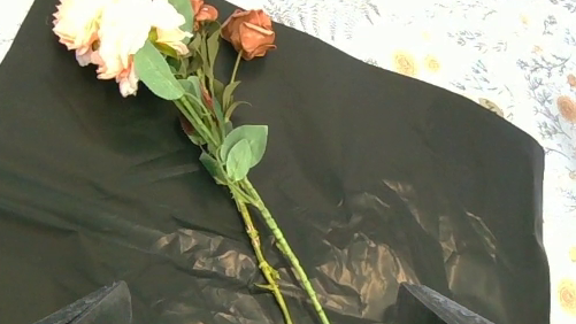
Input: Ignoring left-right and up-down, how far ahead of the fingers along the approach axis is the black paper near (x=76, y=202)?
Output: 16.8 centimetres.
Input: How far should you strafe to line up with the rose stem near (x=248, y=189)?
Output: Left 1.5 centimetres.
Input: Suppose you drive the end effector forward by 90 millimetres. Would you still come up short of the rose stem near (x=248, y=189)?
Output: Yes.
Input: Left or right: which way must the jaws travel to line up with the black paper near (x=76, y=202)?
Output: Left.
